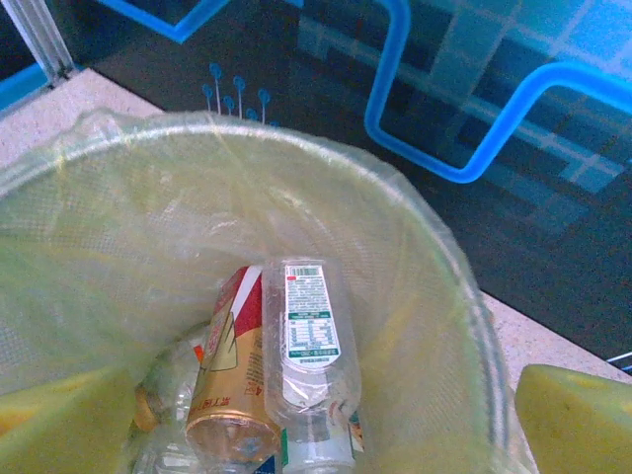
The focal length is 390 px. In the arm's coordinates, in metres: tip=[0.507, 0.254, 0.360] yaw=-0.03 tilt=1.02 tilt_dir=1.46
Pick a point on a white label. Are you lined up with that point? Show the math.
White label: at (310, 355)
Spot straight below the gripper: (288, 437)
Offset right in the image ≈ 0.011 m
Offset up in the image ≈ 0.043 m
Image right, in the arm's axes = (cos(yaw), sin(yaw)) = (cos(-0.03), sin(-0.03)) = (1.000, -0.030)
Image up, in the arm's axes = (-sin(yaw), cos(yaw)) = (0.030, 1.000)
Move = offset right * image right + offset up * image up = 0.011 * (1.000, -0.030) + 0.043 * (0.030, 1.000) = (0.012, 0.043) m
Goal = tip + move = (0.507, 0.254) + (0.012, 0.043) = (0.519, 0.297) m
Distance to move = sqrt(0.012^2 + 0.043^2) = 0.045 m
Lined up (within 0.02 m)? 0.045 >= 0.02, so no
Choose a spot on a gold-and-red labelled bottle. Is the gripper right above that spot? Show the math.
Gold-and-red labelled bottle: at (233, 385)
Spot straight below the gripper: (288, 437)
Offset right in the image ≈ -0.035 m
Offset up in the image ≈ 0.032 m
Image right, in the arm's axes = (cos(yaw), sin(yaw)) = (cos(-0.03), sin(-0.03)) = (1.000, -0.030)
Image up, in the arm's axes = (-sin(yaw), cos(yaw)) = (0.030, 1.000)
Move = offset right * image right + offset up * image up = -0.035 * (1.000, -0.030) + 0.032 * (0.030, 1.000) = (-0.034, 0.033) m
Goal = tip + move = (0.507, 0.254) + (-0.034, 0.033) = (0.473, 0.287) m
Distance to move = sqrt((-0.034)^2 + 0.033^2) = 0.047 m
Lined up (within 0.02 m)? 0.047 >= 0.02, so no
